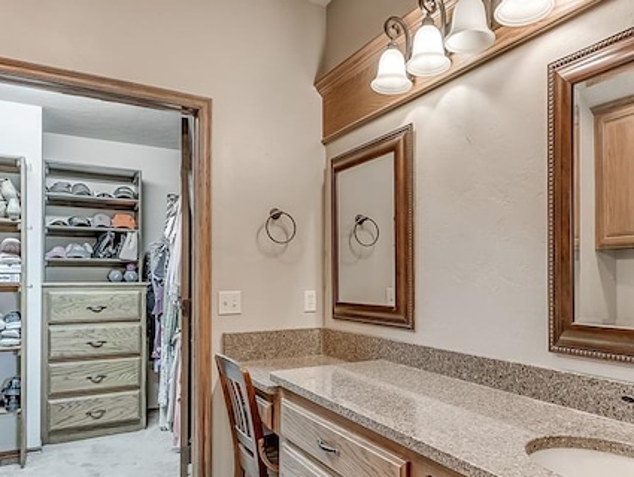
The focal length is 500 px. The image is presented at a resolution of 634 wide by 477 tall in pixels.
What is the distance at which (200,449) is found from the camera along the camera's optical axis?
8.09ft

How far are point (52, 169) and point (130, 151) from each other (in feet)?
2.22

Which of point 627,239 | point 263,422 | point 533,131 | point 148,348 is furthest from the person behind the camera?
point 148,348

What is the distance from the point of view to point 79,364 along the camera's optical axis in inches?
155

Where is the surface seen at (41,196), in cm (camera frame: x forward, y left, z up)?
(388, 201, 30)

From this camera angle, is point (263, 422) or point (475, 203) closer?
point (475, 203)

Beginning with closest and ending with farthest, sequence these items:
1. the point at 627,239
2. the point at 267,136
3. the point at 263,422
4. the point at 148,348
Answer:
the point at 627,239 → the point at 263,422 → the point at 267,136 → the point at 148,348

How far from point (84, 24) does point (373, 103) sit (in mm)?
1314

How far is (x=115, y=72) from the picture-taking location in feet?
7.80

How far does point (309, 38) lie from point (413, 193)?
4.13ft

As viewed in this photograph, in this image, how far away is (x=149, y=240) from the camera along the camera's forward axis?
15.7 feet

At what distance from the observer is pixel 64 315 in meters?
3.95

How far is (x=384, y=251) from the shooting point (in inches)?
90.3

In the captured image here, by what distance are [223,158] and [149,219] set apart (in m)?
2.50

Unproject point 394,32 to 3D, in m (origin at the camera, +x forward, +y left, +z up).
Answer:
(2.16, -0.33, 0.87)

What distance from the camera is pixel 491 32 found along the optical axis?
164 cm

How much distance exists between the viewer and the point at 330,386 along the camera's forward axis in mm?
1676

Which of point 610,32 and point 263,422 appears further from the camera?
point 263,422

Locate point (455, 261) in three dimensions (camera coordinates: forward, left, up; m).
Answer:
(1.85, -0.53, -0.09)

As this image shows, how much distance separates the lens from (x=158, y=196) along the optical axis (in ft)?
16.0

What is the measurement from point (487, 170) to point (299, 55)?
4.90ft

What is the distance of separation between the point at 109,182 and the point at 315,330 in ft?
9.38

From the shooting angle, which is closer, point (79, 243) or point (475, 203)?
point (475, 203)
